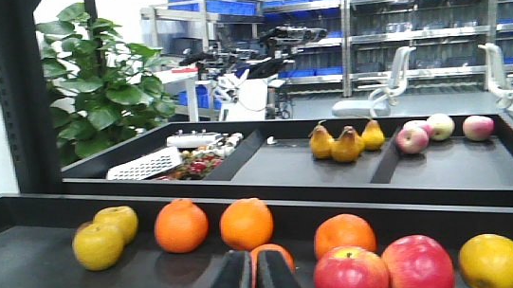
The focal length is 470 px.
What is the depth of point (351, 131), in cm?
132.1
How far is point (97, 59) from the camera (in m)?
2.56
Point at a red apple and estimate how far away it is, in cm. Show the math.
Location: (478, 127)
Edges: (477, 116), (477, 140)
Apparent size = 140 - 116 = 24 px
Actual size ≈ 7.3 cm
Depth = focal length × actual size / apparent size = 470 × 7.3 / 24 = 143.0 cm
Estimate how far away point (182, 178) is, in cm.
127.5
